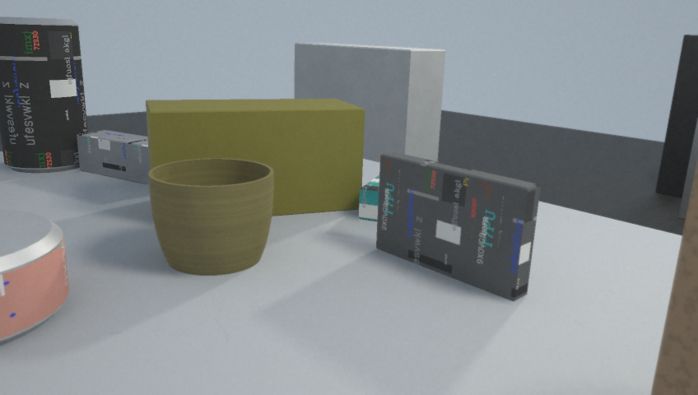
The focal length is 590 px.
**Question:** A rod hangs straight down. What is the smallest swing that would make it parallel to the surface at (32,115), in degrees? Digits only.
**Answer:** 0

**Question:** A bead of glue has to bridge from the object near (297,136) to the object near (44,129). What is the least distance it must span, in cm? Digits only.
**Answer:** 11.9

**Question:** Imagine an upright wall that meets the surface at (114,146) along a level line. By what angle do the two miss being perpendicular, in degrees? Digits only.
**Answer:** 90

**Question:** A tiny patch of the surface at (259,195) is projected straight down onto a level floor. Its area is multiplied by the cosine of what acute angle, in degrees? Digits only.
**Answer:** 89

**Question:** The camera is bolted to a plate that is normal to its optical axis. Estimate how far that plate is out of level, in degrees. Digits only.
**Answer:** 74

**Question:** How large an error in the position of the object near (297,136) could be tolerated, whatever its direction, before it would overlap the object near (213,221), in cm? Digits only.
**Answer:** 3.1

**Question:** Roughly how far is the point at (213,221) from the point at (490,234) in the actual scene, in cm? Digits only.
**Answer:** 13.2

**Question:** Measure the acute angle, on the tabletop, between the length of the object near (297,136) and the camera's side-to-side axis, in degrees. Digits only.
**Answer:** 20

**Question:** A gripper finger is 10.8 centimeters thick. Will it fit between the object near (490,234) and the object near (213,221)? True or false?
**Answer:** False.

